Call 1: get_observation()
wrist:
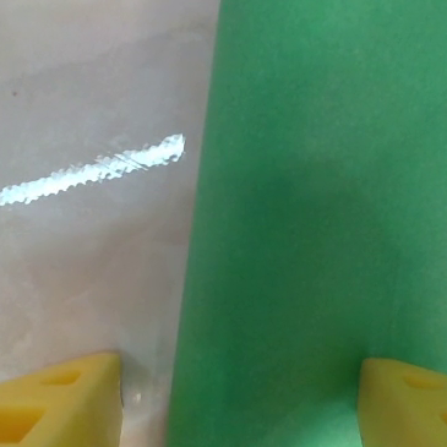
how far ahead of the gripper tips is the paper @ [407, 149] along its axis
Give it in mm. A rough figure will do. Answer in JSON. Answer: {"answer_mm": 8}
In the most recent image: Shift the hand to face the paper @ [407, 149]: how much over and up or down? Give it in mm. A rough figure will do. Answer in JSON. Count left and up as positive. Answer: {"left_mm": -28, "up_mm": 44}
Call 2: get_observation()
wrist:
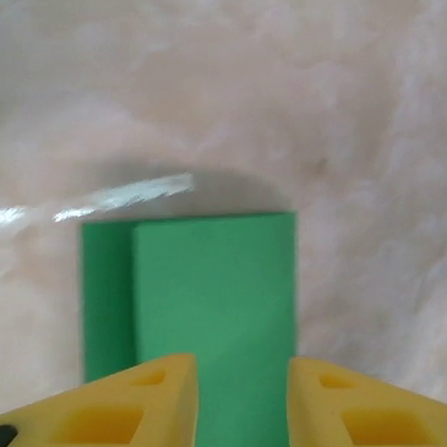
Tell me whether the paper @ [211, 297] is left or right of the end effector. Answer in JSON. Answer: {"answer": "left"}
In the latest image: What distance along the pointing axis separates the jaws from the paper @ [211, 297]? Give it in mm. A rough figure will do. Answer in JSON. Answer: {"answer_mm": 59}
